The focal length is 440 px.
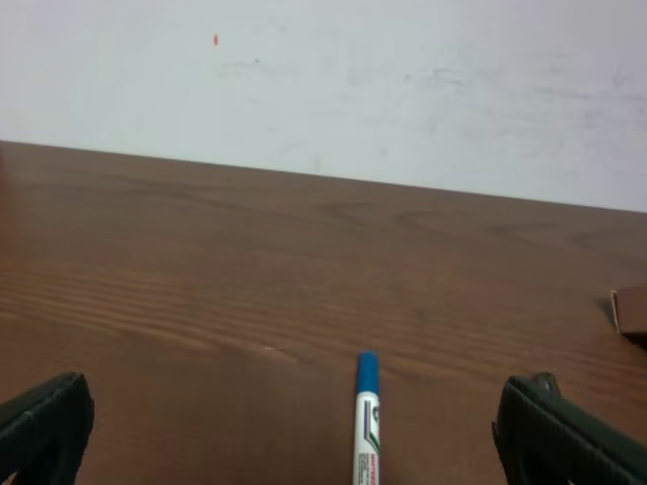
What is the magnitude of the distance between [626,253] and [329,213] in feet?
1.10

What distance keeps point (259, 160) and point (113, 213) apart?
0.736 ft

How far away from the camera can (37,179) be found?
55.9cm

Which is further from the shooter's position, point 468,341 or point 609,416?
point 468,341

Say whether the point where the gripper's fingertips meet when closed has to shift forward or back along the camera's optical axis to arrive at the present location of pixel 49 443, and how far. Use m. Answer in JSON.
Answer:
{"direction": "back", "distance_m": 0.017}

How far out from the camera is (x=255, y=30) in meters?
0.55

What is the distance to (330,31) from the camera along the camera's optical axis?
0.54 metres

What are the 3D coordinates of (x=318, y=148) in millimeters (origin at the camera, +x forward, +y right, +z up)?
(617, -8, 131)

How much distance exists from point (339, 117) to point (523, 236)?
273mm

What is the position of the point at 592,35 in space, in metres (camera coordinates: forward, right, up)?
(0.512, 0.301, 0.233)

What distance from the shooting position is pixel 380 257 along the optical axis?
1.508 feet

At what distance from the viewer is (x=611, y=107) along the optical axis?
54.8 cm

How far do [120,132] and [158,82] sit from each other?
0.11 metres

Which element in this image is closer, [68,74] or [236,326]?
[236,326]

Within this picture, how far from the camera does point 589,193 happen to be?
60.6 centimetres

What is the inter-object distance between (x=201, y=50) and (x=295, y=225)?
0.907 feet

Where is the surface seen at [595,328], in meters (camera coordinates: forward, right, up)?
(0.392, 0.233, -0.074)

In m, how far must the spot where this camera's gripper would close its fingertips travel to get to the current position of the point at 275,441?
0.20

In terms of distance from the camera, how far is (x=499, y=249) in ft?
1.62

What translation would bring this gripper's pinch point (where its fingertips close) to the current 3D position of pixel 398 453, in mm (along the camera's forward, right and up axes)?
(175, 53, -95)

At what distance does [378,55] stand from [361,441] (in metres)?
0.45

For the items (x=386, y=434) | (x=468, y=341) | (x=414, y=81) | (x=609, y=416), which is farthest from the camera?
(x=414, y=81)

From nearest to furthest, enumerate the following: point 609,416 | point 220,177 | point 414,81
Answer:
point 609,416, point 414,81, point 220,177

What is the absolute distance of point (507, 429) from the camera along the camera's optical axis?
0.305ft

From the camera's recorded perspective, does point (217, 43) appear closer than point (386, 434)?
No

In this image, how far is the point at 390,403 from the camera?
301 mm

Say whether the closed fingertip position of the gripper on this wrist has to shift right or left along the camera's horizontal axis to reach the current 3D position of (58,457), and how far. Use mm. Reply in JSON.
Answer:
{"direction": "left", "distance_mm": 44}
